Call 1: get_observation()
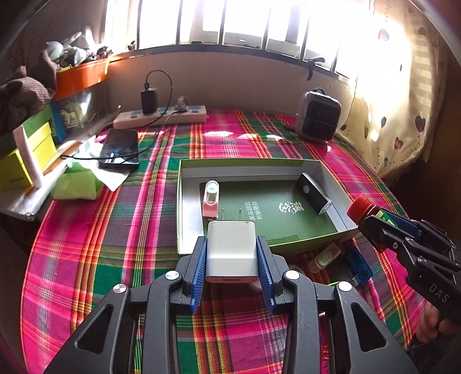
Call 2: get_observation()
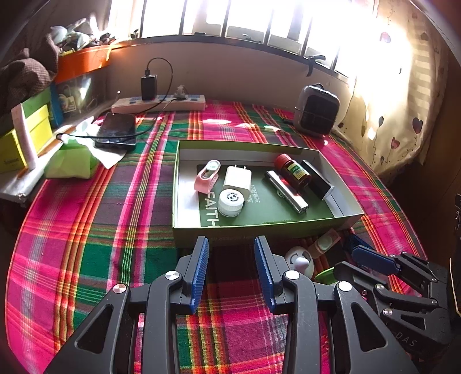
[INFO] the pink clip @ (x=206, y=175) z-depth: 21.4 cm
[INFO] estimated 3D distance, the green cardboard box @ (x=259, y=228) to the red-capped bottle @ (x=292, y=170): 12.1 cm
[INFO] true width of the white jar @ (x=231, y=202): 2.6 cm
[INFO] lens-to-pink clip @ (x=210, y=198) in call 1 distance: 21.6 cm
